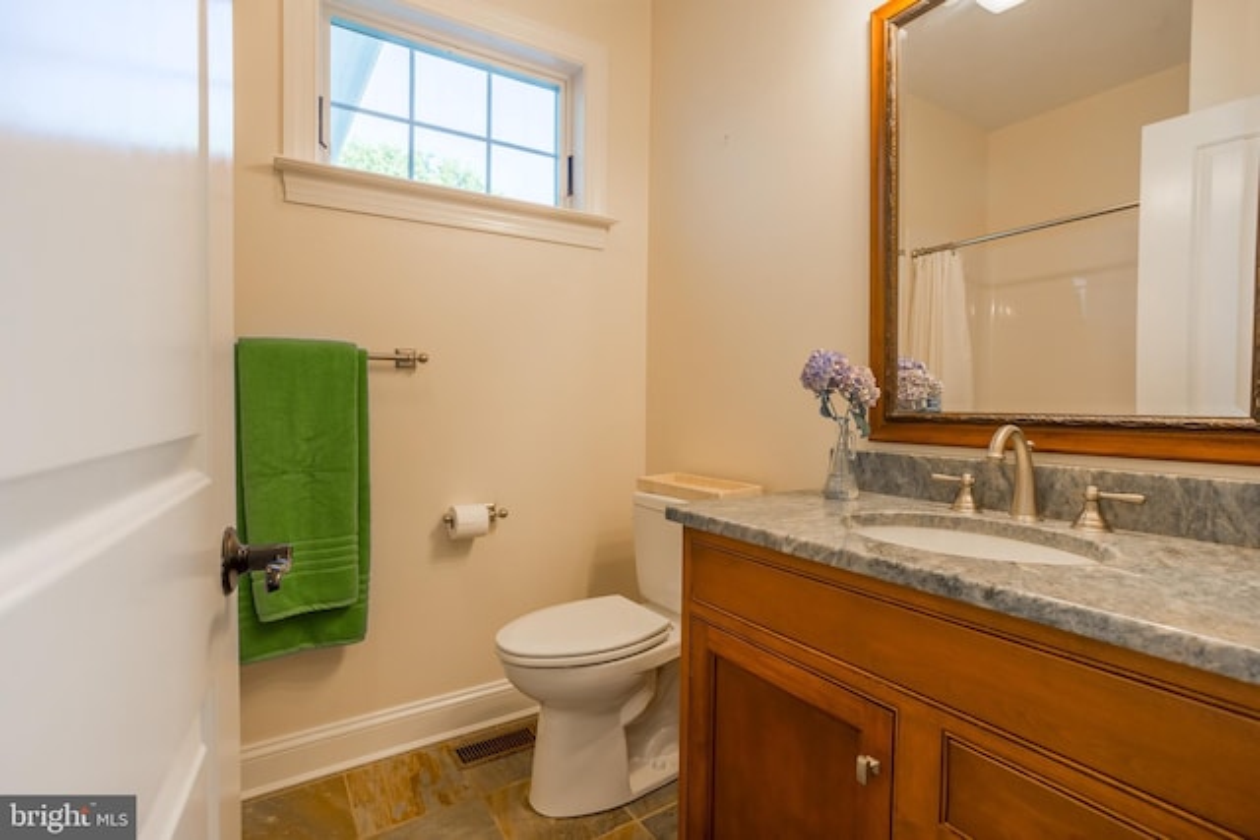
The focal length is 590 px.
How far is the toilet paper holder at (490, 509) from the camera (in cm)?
191.0
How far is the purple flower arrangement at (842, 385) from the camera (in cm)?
131.5
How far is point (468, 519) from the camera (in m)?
1.82
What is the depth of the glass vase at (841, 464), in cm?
134.0
